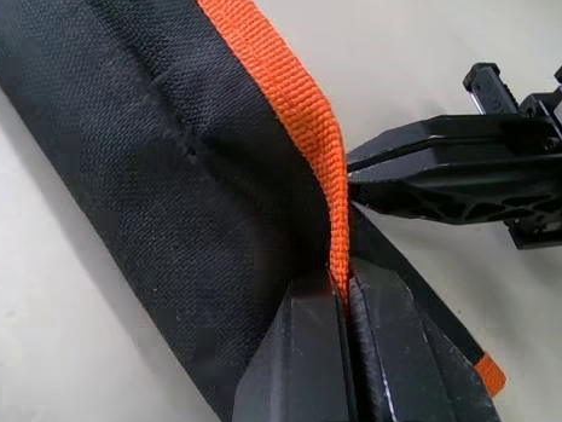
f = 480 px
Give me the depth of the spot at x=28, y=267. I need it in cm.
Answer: 11.1
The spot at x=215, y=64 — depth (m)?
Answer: 0.103
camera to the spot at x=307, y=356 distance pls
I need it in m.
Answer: 0.064
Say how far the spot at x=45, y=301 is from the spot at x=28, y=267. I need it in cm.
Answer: 1.0
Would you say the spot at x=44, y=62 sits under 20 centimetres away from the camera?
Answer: yes
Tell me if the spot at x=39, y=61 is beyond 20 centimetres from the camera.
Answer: no
